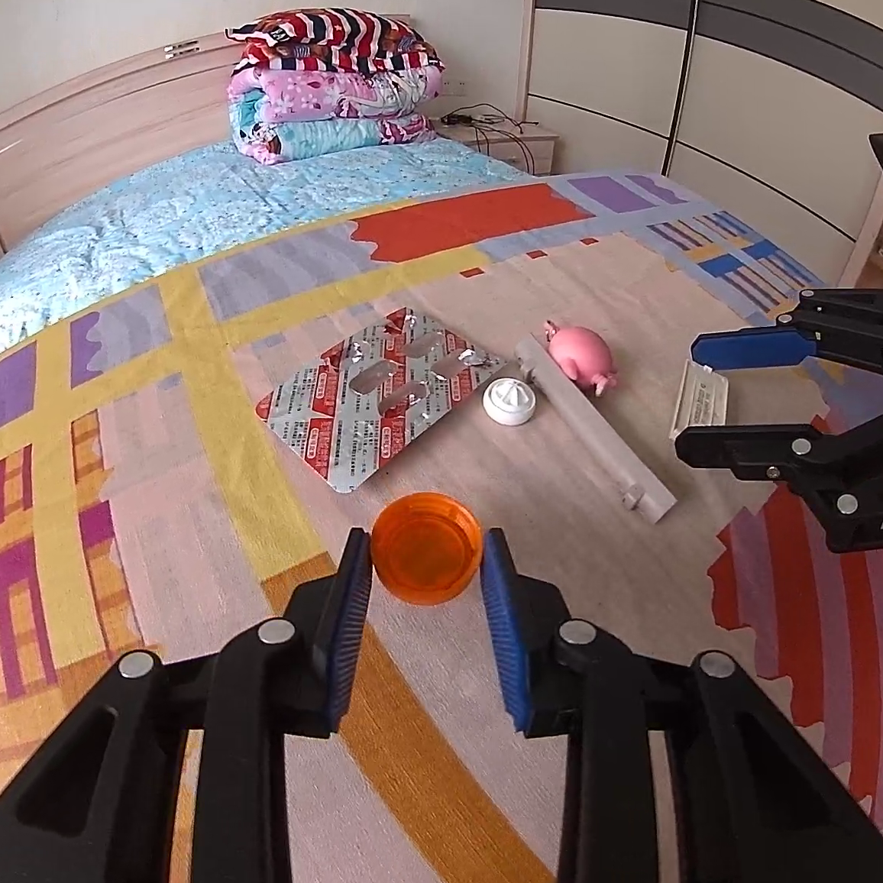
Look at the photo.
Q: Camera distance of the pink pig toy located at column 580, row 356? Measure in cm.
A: about 18.4 cm
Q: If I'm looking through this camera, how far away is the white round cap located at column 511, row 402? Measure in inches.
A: about 7.2 in
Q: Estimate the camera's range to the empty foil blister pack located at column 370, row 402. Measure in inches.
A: about 7.1 in
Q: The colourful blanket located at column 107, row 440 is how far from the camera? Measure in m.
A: about 0.172 m
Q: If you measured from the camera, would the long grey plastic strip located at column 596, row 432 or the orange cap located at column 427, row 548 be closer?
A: the orange cap
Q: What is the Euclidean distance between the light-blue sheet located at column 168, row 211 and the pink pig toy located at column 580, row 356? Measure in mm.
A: about 1220 mm
